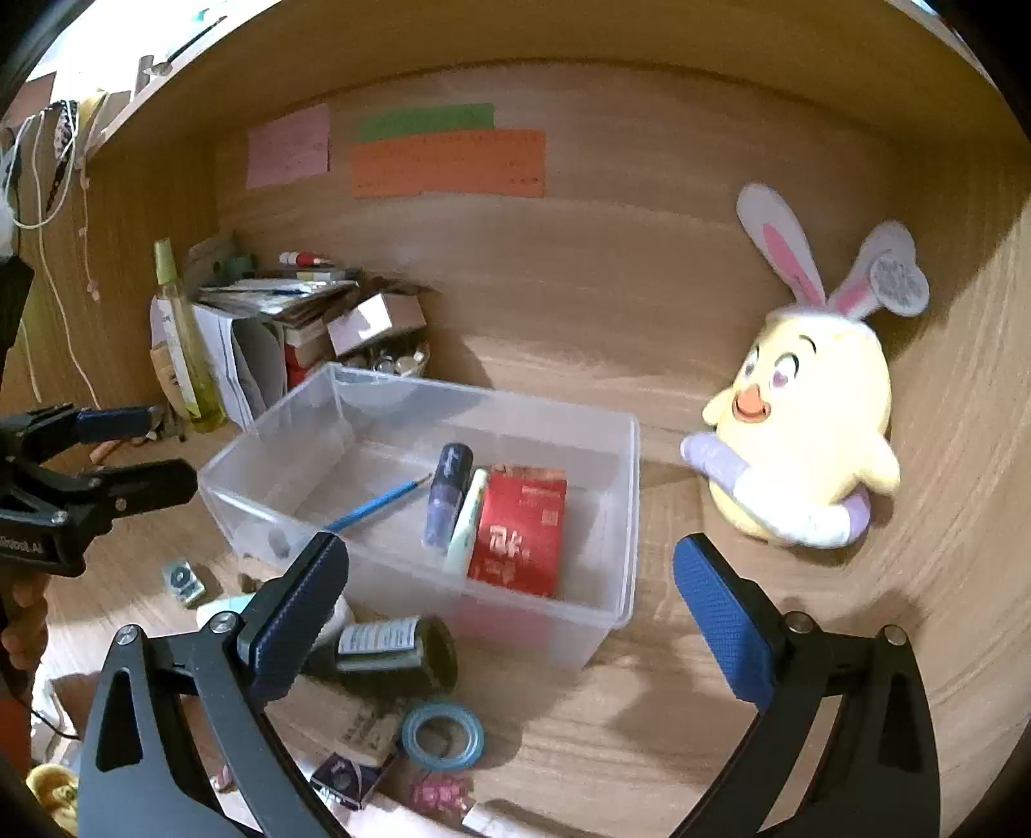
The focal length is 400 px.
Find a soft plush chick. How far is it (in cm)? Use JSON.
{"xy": [807, 405], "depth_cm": 19.7}
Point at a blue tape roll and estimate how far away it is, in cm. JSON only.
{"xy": [452, 711], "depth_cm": 15.7}
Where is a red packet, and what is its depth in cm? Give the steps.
Location: (517, 551)
Edges: (479, 527), (560, 539)
Size in the image = sqrt((560 - 479)^2 + (539 - 527)^2) = 82 px
True size: about 5.4 cm
Depth = focal length * true size / size in the image = 400 * 5.4 / 82 = 26.3 cm
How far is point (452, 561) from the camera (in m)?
0.237
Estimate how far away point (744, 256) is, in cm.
27.6
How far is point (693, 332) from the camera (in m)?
0.330
